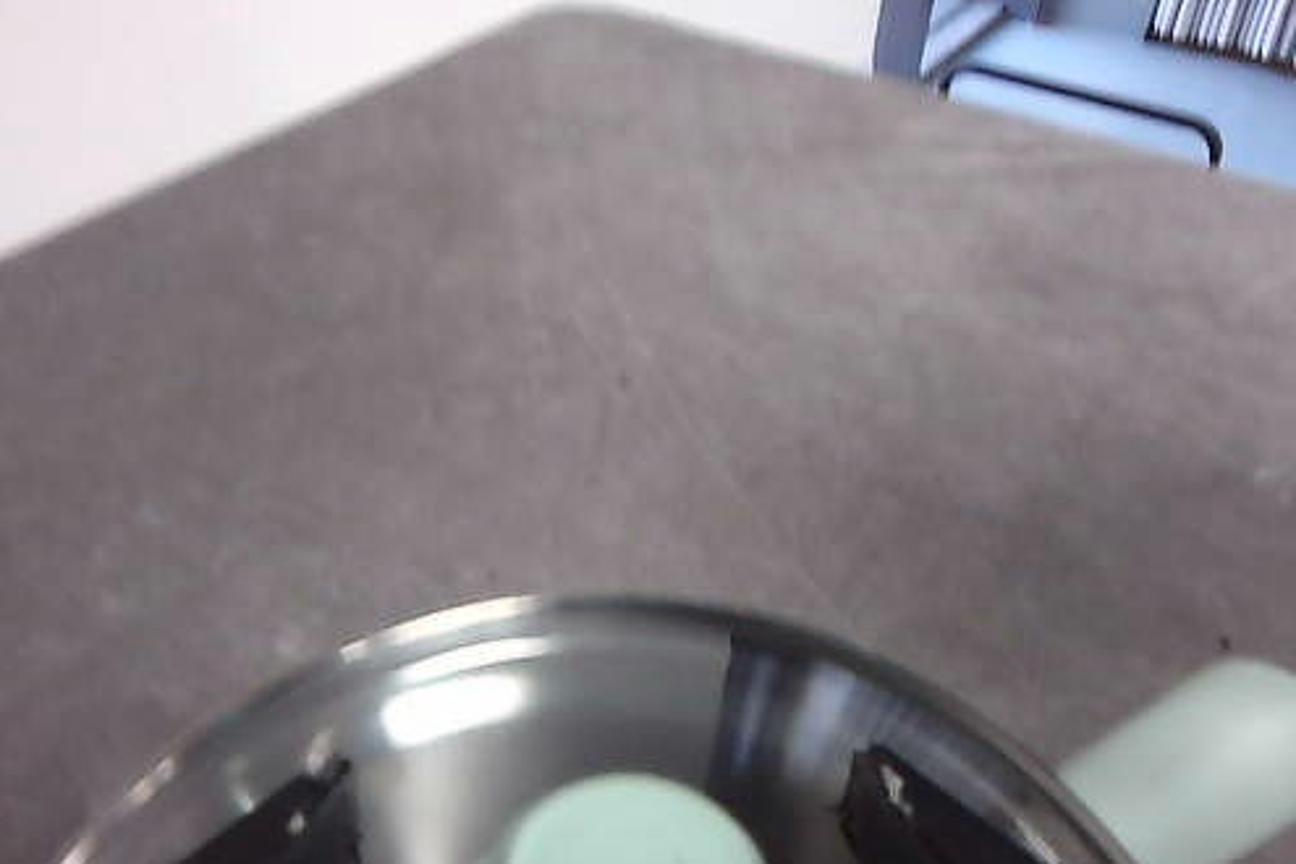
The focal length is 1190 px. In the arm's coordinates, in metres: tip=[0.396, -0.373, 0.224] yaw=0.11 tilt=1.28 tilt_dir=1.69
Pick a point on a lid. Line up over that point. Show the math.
Lid: at (469, 710)
Going straight down, the gripper lands at: (614, 824)
Gap right in the picture ≈ -0.025 m
Gap up in the picture ≈ 0.060 m
Picture right, in the arm's axes = (cos(yaw), sin(yaw)) = (cos(0.11), sin(0.11)) = (0.994, 0.110)
Picture up, in the arm's axes = (-sin(yaw), cos(yaw)) = (-0.110, 0.994)
Move = gap right × picture right + gap up × picture up = -0.025 × (0.994, 0.110) + 0.060 × (-0.110, 0.994) = (-0.031, 0.057) m
New position = tip + move = (0.396, -0.373) + (-0.031, 0.057) = (0.365, -0.316) m
Length of the move = √((-0.031)² + 0.057²) = 0.065 m
Lined up before the move (within 0.02 m)? 0.065 ≥ 0.02, so no
